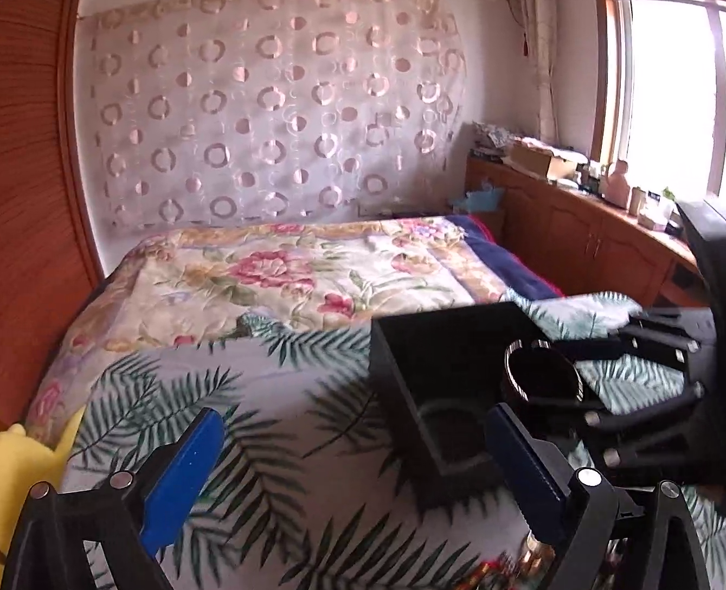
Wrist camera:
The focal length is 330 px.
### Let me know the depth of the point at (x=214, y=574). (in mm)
122 mm

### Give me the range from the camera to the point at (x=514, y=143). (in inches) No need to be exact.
65 in

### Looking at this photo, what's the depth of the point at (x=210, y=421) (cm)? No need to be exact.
9 cm

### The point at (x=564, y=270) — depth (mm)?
1447 mm

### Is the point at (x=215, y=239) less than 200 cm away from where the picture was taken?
yes

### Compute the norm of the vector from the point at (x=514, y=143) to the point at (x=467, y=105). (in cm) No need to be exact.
48 cm

